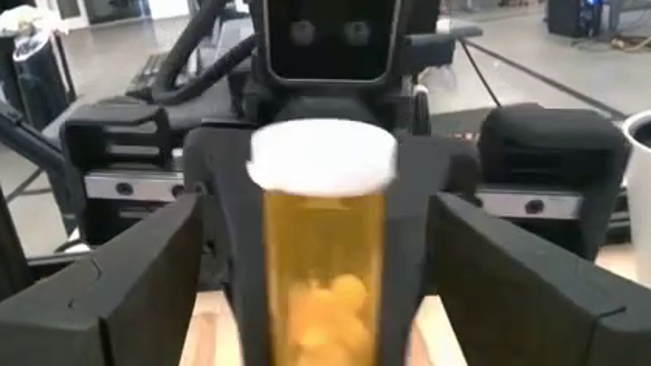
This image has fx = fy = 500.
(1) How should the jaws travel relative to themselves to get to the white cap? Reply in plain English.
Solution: Roughly 0.0 inches left, 0.6 inches up and 0.1 inches back.
